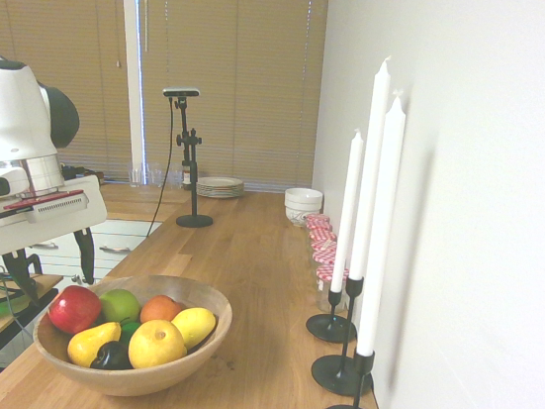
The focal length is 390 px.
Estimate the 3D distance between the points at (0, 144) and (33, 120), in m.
0.052
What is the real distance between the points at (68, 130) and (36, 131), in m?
0.118
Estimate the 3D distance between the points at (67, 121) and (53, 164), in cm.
11.8
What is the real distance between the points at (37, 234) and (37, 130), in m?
0.149
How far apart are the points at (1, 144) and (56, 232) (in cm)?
14.4
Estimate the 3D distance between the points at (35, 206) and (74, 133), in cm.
16.2
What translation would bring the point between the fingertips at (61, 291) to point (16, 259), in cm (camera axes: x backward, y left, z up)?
7.1, 3.1, 5.6
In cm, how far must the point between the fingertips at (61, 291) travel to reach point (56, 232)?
10.4
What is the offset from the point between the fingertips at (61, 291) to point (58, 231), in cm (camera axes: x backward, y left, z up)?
3.7, -1.4, 9.8
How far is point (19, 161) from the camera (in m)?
0.520
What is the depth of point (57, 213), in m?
0.589
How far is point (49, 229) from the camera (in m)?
0.583
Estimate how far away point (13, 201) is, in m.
0.529
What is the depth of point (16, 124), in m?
0.507
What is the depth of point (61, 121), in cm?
62.7
